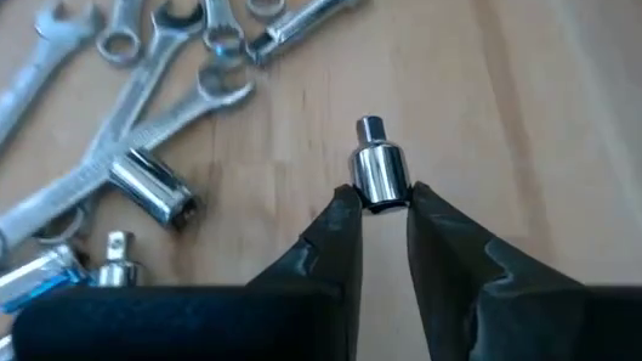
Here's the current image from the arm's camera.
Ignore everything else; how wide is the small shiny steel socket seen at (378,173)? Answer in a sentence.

The small shiny steel socket seen at (378,173) has a width of 0.6 in.

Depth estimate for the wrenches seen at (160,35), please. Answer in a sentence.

The distance from the camera to the wrenches seen at (160,35) is 6.3 in.

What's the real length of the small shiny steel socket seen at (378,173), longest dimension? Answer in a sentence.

The object referred to as the small shiny steel socket seen at (378,173) is roughly 1.0 in long.

